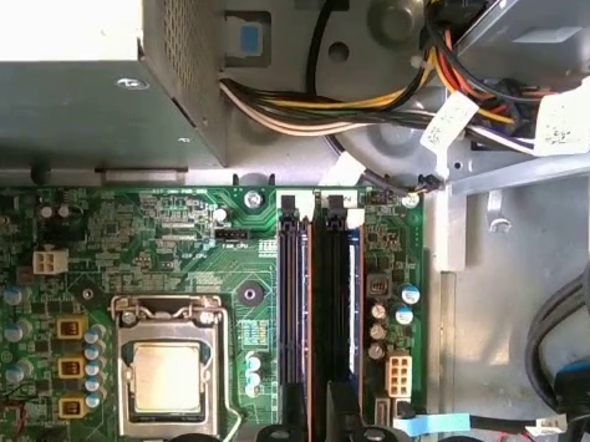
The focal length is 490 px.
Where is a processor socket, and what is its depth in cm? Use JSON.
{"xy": [171, 335], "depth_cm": 22.3}
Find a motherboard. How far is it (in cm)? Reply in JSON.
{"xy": [71, 326], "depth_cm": 22.2}
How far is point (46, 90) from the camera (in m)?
0.10
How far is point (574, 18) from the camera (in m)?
0.15
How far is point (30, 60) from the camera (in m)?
0.08
